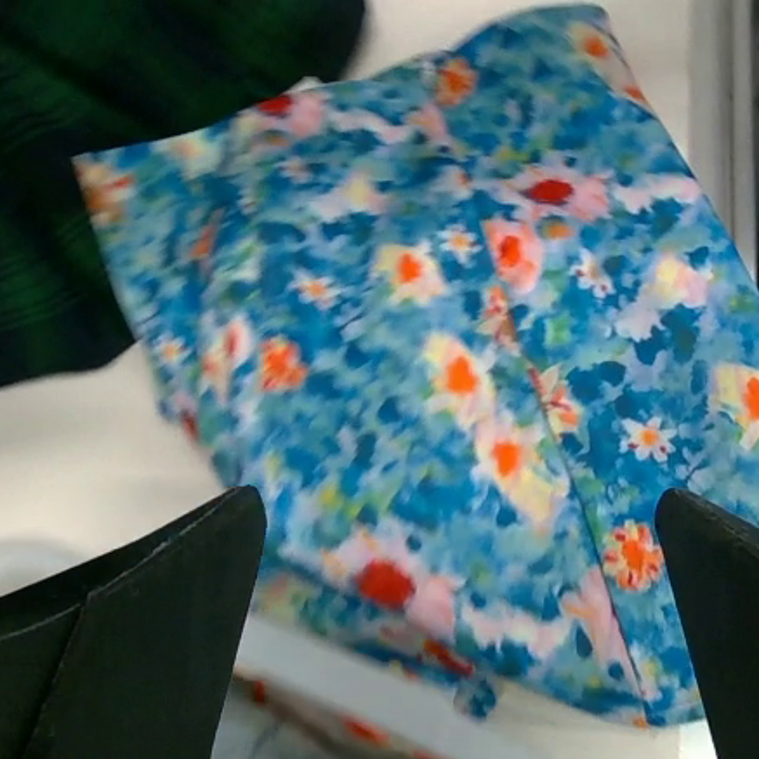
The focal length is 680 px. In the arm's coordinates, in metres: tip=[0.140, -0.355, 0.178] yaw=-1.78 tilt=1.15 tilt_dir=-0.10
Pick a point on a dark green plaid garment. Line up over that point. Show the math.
Dark green plaid garment: at (30, 85)
Where the gripper would land: (541, 555)
Offset right in the image ≈ -0.225 m
Offset up in the image ≈ 0.209 m
Image right, in the arm's axes = (cos(yaw), sin(yaw)) = (cos(-1.78), sin(-1.78)) = (-0.208, -0.978)
Image up, in the arm's axes = (-sin(yaw), cos(yaw)) = (0.978, -0.208)
Move = offset right × image right + offset up × image up = -0.225 × (-0.208, -0.978) + 0.209 × (0.978, -0.208) = (0.251, 0.177) m
Target = tip + move = (0.140, -0.355) + (0.251, 0.177) = (0.391, -0.178) m
Distance to move = √(0.251² + 0.177²) = 0.307 m
Lined up already (within 0.02 m)? 0.307 ≥ 0.02, so no
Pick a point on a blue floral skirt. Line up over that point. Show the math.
Blue floral skirt: at (440, 296)
Where the gripper would land: (541, 555)
Offset right in the image ≈ -0.041 m
Offset up in the image ≈ 0.110 m
Image right, in the arm's axes = (cos(yaw), sin(yaw)) = (cos(-1.78), sin(-1.78)) = (-0.208, -0.978)
Image up, in the arm's axes = (-sin(yaw), cos(yaw)) = (0.978, -0.208)
Move = offset right × image right + offset up × image up = -0.041 × (-0.208, -0.978) + 0.110 × (0.978, -0.208) = (0.116, 0.017) m
Target = tip + move = (0.140, -0.355) + (0.116, 0.017) = (0.256, -0.338) m
Distance to move = √(0.116² + 0.017²) = 0.117 m
Lined up already (within 0.02 m)? 0.117 ≥ 0.02, so no
